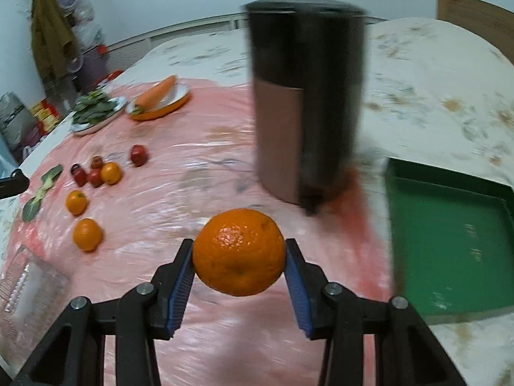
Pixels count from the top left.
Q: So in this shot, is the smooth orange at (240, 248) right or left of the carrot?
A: right
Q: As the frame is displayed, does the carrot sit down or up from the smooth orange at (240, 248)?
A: up
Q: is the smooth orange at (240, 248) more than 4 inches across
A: No
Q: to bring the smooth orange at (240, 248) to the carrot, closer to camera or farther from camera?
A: farther
